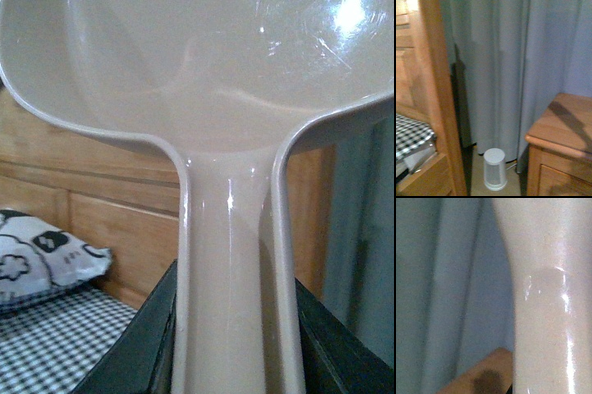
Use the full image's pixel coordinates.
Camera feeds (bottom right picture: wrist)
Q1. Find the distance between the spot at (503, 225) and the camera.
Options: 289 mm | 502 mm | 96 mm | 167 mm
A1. 96 mm

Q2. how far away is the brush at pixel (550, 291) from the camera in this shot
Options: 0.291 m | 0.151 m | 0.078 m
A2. 0.078 m

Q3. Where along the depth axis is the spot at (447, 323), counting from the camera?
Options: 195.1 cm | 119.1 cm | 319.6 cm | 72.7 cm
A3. 72.7 cm

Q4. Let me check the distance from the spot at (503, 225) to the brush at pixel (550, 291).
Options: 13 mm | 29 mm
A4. 29 mm

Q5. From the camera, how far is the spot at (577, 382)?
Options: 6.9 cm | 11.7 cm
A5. 6.9 cm

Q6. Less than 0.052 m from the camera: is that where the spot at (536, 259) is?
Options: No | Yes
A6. No

